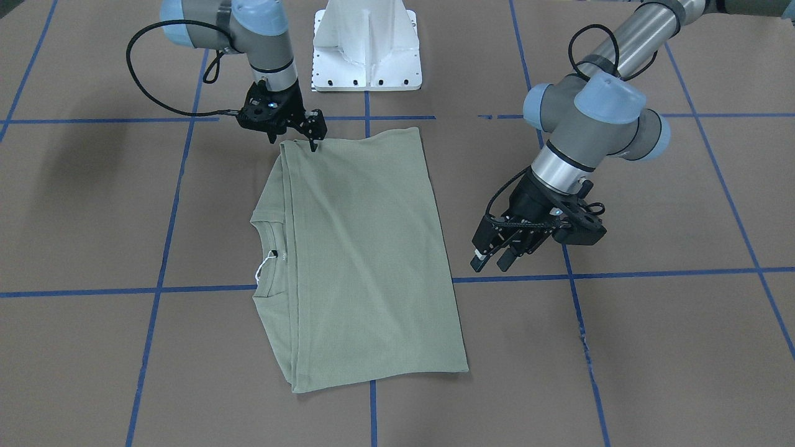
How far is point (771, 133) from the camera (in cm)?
103.0
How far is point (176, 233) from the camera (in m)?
0.856
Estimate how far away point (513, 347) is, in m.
0.791
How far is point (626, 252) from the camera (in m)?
0.885
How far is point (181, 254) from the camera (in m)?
0.843
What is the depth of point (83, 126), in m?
0.960
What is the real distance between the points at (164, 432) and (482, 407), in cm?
53.5
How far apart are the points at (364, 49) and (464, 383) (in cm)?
74.9
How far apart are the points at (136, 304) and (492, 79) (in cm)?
92.4
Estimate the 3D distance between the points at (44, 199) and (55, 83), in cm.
31.7
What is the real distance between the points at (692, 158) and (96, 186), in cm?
131.5
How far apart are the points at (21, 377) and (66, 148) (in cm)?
47.5
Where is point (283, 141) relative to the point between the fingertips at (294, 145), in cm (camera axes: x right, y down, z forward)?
-2.8, -1.2, 2.0
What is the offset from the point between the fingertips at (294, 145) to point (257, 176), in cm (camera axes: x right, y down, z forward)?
-8.1, 6.5, 1.0
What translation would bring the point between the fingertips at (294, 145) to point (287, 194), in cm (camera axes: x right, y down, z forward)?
-1.1, 10.4, -1.2
